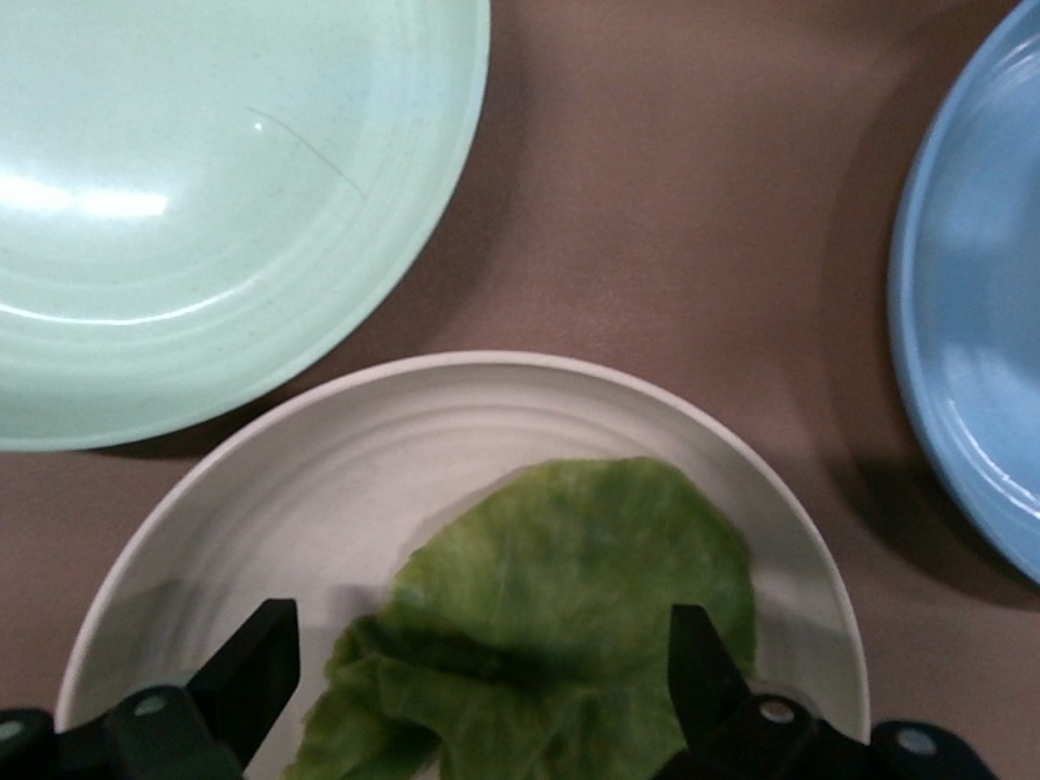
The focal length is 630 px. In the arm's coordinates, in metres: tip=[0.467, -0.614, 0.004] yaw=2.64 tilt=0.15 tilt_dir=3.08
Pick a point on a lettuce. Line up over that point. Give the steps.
Lettuce: at (554, 602)
Spot straight below the gripper: (485, 634)
Error right in the picture: about 0.017 m
Error up in the picture: about 0.010 m
Picture right, in the arm's axes = (cos(yaw), sin(yaw)) = (cos(2.64), sin(2.64)) = (-0.877, 0.481)
Picture up, in the arm's axes = (-sin(yaw), cos(yaw)) = (-0.481, -0.877)
Move = error right * picture right + error up * picture up = 0.017 * (-0.877, 0.481) + 0.010 * (-0.481, -0.877) = (-0.020, -0.001) m
New position = tip + move = (0.467, -0.614) + (-0.020, -0.001) = (0.447, -0.615) m
Distance to move = sqrt((-0.020)^2 + (-0.001)^2) = 0.02002 m
Lined up to begin with (within 0.02 m)? 0.02002 >= 0.02, so no
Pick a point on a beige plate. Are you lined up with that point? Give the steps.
Beige plate: at (488, 392)
Spot straight below the gripper: (485, 634)
Error right in the picture: about 0.002 m
Error up in the picture: about 0.064 m
Picture right, in the arm's axes = (cos(yaw), sin(yaw)) = (cos(2.64), sin(2.64)) = (-0.877, 0.481)
Picture up, in the arm's axes = (-sin(yaw), cos(yaw)) = (-0.481, -0.877)
Move = error right * picture right + error up * picture up = 0.002 * (-0.877, 0.481) + 0.064 * (-0.481, -0.877) = (-0.033, -0.055) m
New position = tip + move = (0.467, -0.614) + (-0.033, -0.055) = (0.434, -0.669) m
Distance to move = sqrt((-0.033)^2 + (-0.055)^2) = 0.064 m
Lined up (within 0.02 m)? 0.064 >= 0.02, so no
